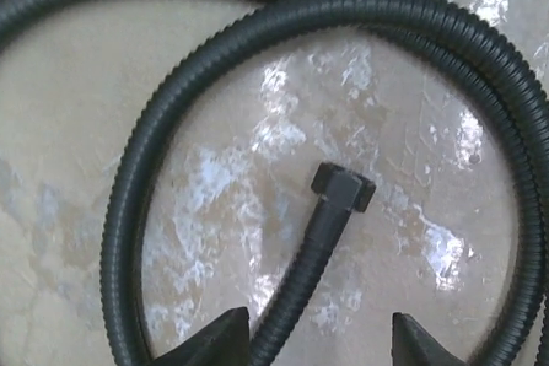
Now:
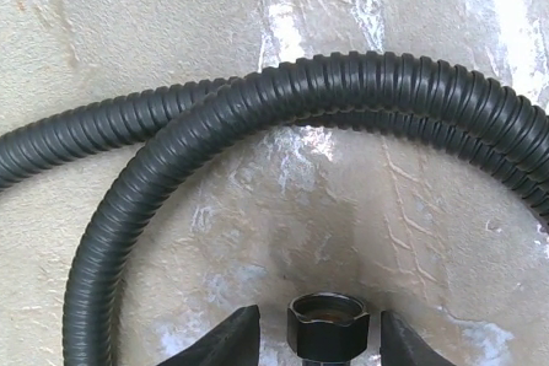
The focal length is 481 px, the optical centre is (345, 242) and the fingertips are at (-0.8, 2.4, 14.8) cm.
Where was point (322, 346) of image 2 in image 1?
[340, 189]
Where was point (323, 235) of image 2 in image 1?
[358, 125]
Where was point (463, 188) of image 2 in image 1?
[466, 127]
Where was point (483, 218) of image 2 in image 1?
[471, 152]
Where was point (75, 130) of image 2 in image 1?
out of view
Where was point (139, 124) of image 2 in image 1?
out of view
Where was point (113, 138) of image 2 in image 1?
out of view
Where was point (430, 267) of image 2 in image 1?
[423, 174]
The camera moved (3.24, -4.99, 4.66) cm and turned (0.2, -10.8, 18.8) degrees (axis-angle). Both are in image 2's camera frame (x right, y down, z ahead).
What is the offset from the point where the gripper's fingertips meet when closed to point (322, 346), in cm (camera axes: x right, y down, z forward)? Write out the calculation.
In image 1: (340, 189)
Lens distortion: small
Without the rotation = (340, 189) rotated by (-0.2, 10.8, -18.8) degrees = (413, 180)
Shift in y = 180 - 346 = -166 px
Pixels from centre = 180 - 242 = -62 px
Depth = (focal length * move down - pixels from centre * move ahead) / shift = (481 * (-4.99) - (-62) * 4.66) / (-166) = (-2400.19 - (-288.92)) / (-166) = -2111.27 / (-166) = 12.7 cm
Right of the camera = (x - centre x) * depth / focal length = (322 - 345) * 12.7 / 481 = -0.6 cm
Down from the camera = (y - centre y) * depth / focal length = (346 - 242) * 12.7 / 481 = 2.7 cm
Offset = (right, down, depth) - fingertips = (-0.6, 2.7, 12.7) - (-0.8, 2.4, 14.8) = (0.2, 0.3, -2.1) cm
Is that point where the fingertips would close? maybe
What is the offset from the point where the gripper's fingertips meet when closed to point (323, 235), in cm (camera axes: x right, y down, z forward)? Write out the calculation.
In image 1: (358, 125)
Lens distortion: small
Without the rotation = (358, 125) rotated by (-0.2, 10.8, -18.8) degrees = (409, 112)
Shift in y = 112 - 235 = -123 px
Pixels from centre = 112 - 242 = -130 px
Depth = (focal length * move down - pixels from centre * move ahead) / shift = (481 * (-4.99) - (-130) * 4.66) / (-123) = (-2400.19 - (-605.8)) / (-123) = -1794.39 / (-123) = 14.6 cm
Right of the camera = (x - centre x) * depth / focal length = (323 - 345) * 14.6 / 481 = -0.7 cm
Down from the camera = (y - centre y) * depth / focal length = (235 - 242) * 14.6 / 481 = -0.2 cm
Offset = (right, down, depth) - fingertips = (-0.7, -0.2, 14.6) - (-0.8, 2.4, 14.8) = (0.1, -2.6, -0.2) cm
Is that point where the fingertips would close? no
